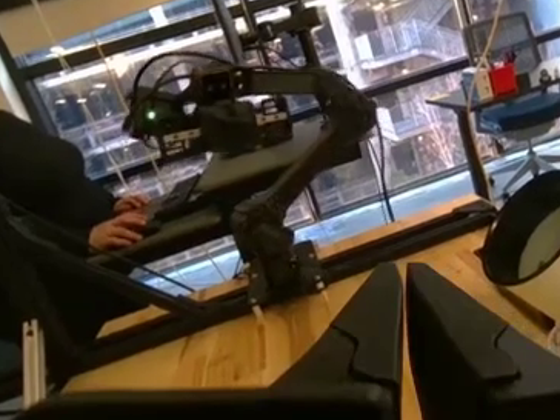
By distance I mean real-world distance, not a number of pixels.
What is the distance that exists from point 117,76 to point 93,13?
15.87 inches

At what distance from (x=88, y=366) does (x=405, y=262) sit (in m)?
0.523

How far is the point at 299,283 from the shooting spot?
32.04 inches

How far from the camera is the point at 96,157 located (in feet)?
12.016

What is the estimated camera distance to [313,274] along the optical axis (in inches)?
31.76

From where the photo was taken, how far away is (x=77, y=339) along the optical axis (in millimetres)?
849

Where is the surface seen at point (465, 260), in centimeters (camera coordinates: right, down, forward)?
(28.0, 7.7, 71.7)

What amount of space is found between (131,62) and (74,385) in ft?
9.825

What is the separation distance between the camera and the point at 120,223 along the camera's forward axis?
1359 millimetres

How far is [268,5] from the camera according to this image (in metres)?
3.500

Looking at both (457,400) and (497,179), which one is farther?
(497,179)

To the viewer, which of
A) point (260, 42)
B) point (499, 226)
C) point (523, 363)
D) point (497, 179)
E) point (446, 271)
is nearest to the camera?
point (523, 363)

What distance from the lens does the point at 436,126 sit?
3692 millimetres

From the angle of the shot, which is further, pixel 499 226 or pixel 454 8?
pixel 454 8

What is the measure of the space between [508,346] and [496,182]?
3527mm

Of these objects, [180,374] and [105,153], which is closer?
[180,374]

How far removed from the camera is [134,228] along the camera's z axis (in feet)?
4.447

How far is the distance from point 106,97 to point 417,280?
3.711 m

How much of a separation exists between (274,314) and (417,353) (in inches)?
28.03

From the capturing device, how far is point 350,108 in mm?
818

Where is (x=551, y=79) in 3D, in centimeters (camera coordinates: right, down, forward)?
(137.6, -66.6, 231.3)

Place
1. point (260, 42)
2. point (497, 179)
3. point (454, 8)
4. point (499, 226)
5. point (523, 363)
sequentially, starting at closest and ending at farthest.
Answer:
point (523, 363), point (499, 226), point (260, 42), point (497, 179), point (454, 8)

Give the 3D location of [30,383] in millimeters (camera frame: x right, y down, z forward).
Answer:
(-343, 242, 764)
